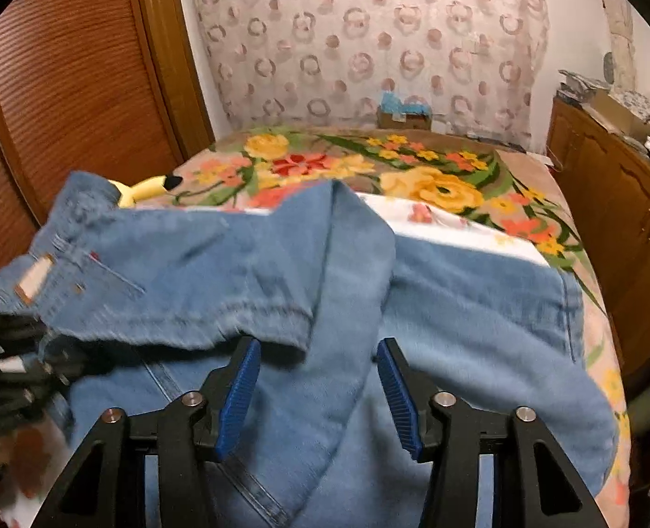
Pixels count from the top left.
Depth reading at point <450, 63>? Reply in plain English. I'd estimate 1.23 m.
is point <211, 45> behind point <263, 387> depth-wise yes
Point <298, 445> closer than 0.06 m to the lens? no
